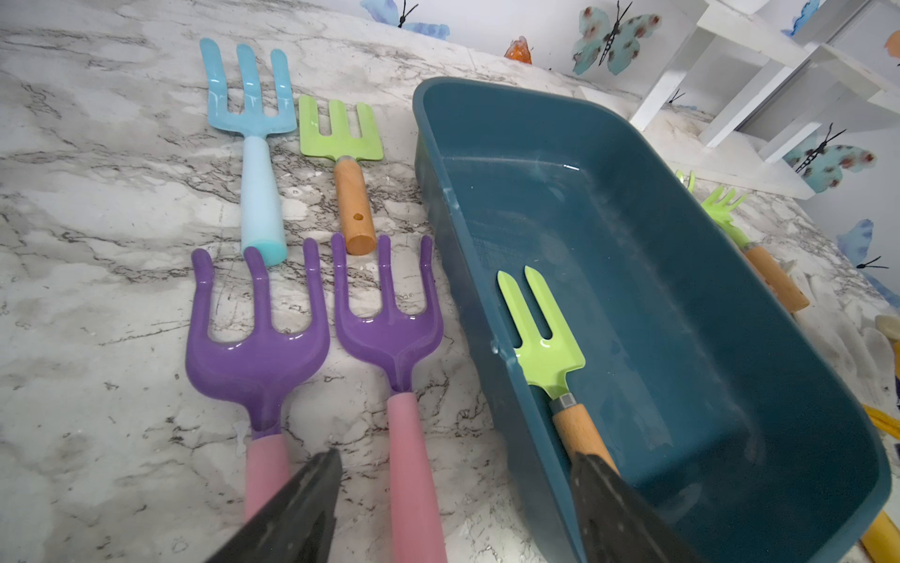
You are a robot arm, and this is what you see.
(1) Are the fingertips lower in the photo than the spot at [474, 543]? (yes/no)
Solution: No.
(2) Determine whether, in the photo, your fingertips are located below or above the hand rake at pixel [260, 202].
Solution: The fingertips appear below the hand rake at pixel [260, 202] in the photo.
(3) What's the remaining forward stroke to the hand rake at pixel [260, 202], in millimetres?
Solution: Roughly 145 millimetres ahead of the tips.
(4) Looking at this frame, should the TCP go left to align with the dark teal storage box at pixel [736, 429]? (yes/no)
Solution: No.
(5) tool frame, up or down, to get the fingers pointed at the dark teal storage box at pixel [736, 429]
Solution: Move the gripper down.
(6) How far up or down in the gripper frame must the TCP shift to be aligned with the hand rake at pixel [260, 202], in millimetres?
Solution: It's 41 millimetres up.
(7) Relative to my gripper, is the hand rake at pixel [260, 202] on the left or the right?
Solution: Easy: left.
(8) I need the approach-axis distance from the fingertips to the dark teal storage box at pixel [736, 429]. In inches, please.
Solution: Estimated 4.4 inches.
